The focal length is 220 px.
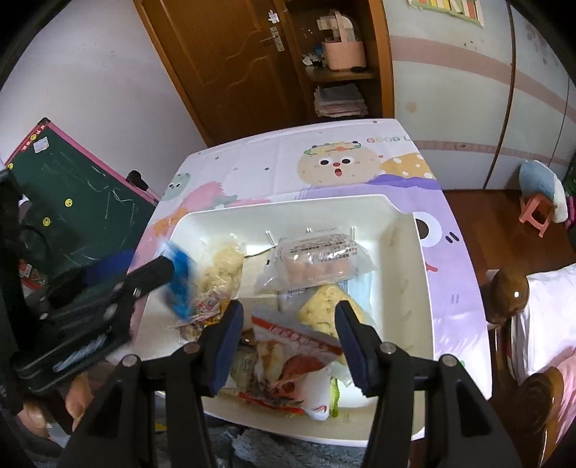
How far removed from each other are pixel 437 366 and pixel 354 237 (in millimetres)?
242

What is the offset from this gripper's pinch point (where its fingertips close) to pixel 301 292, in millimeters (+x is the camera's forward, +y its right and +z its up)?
(117, 14, -14)

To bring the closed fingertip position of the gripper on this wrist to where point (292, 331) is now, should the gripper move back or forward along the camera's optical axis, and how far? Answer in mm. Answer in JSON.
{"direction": "forward", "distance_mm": 30}

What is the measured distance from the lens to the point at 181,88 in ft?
3.804

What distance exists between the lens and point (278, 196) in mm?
403

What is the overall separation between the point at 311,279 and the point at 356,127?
0.460m

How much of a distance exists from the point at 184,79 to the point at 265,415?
1833 millimetres

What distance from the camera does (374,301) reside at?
0.253 meters

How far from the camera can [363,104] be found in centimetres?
97.3

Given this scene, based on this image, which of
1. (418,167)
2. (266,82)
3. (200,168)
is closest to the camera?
(418,167)

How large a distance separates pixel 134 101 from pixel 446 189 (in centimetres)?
194.9

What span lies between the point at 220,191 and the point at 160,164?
98.8cm

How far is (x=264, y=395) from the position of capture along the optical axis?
0.190 meters

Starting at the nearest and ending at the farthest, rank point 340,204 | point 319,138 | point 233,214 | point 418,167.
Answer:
point 340,204, point 233,214, point 418,167, point 319,138

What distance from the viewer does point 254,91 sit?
4.104ft

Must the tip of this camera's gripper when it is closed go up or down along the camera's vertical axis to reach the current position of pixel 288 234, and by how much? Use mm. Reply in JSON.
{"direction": "up", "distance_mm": 55}

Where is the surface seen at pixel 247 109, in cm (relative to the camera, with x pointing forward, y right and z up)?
(137.4, -30.1, 101.8)

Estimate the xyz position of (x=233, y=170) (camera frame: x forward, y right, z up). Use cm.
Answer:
(49.9, -13.3, 18.6)

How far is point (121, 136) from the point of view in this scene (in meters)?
0.794

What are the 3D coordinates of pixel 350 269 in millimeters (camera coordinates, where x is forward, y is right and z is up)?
(211, 61, -21)

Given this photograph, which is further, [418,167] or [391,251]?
[418,167]

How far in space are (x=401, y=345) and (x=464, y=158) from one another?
1.255 metres

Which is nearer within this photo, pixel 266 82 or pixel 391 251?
pixel 391 251

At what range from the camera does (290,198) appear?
15.45 inches

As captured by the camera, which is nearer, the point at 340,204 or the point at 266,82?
the point at 340,204

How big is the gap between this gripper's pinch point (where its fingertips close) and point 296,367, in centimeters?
4.8

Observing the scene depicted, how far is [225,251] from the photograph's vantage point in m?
0.327
